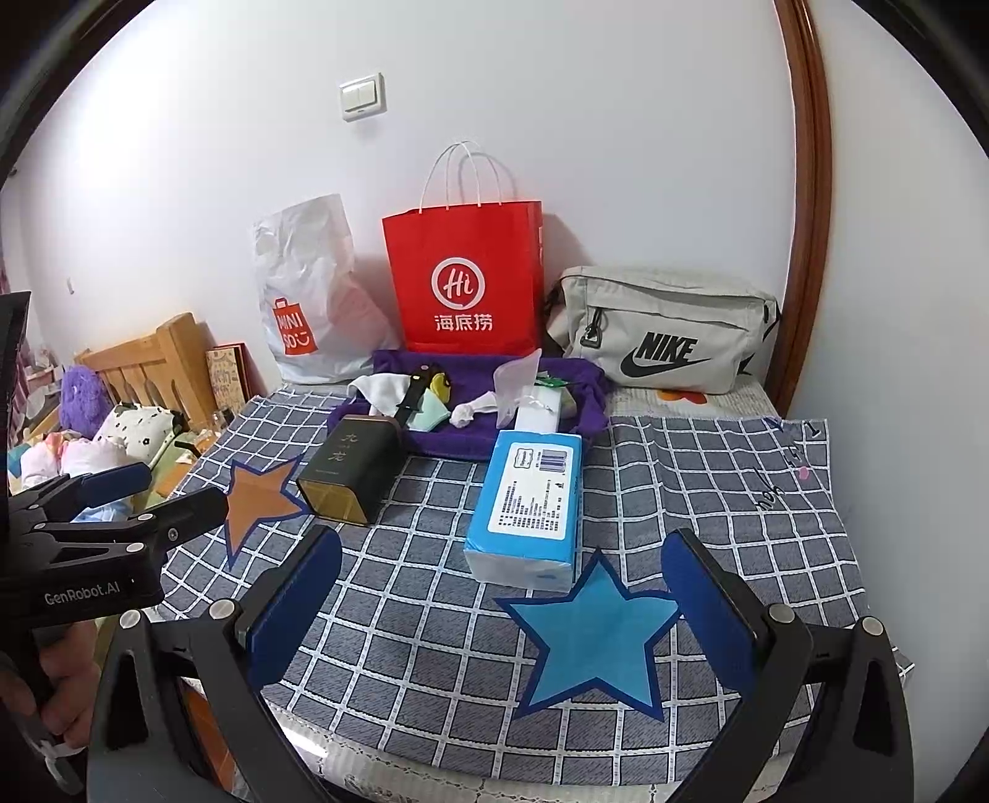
If you moved each item into the custom-cut foam slot meant for the other, which would drop in easily, the grey Nike bag at <674, 330> or the blue box at <523, 533>?
1. the grey Nike bag 2. the blue box
2
If you stood in front of the camera looking at it, would the grey Nike bag at <674, 330> be on your right?
1. no 2. yes
1
Which word should not go in the gap of 'in real life, the blue box at <523, 533> is ___ than the grey Nike bag at <674, 330>', smaller or bigger?
1. bigger 2. smaller
1
